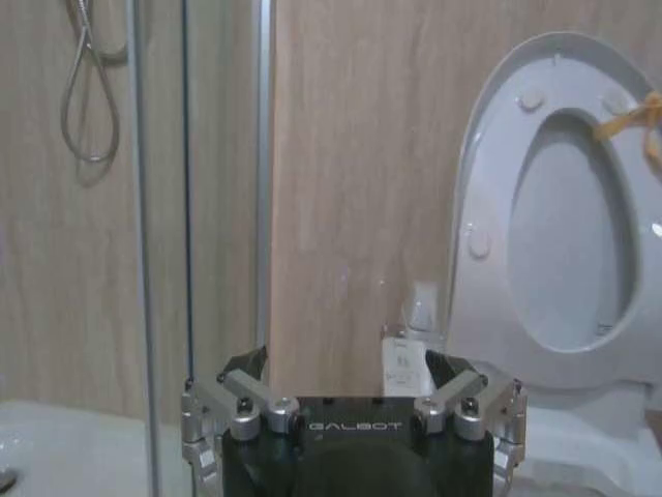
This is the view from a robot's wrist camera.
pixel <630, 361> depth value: 20.6 in.
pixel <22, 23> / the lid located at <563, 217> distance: 52.6 in.
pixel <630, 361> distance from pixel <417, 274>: 18.8 in.
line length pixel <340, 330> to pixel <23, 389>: 39.4 in.
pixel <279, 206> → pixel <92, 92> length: 21.6 in.
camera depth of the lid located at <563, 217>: 23.7 in.
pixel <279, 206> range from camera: 36.9 in.
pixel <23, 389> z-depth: 40.9 in.
